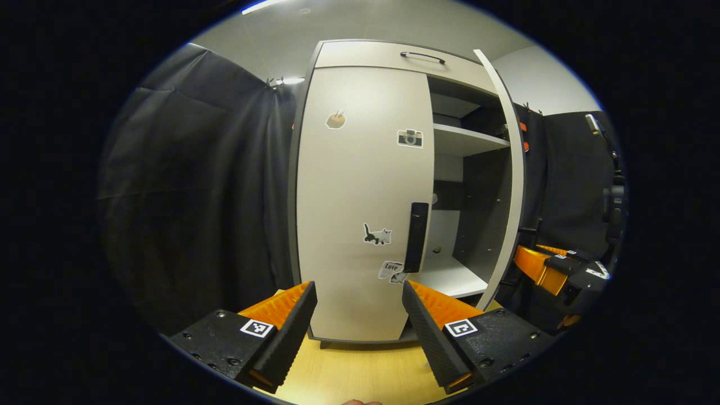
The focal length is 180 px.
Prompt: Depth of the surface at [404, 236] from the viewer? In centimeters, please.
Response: 32.5 centimeters

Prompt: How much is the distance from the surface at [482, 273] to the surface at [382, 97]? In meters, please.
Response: 0.598 meters

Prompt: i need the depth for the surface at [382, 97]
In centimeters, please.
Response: 29.0 centimeters

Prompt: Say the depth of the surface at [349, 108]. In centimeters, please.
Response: 29.3 centimeters

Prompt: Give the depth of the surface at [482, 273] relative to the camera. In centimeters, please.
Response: 42.3 centimeters

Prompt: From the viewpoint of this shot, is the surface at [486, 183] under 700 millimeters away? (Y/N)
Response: Y

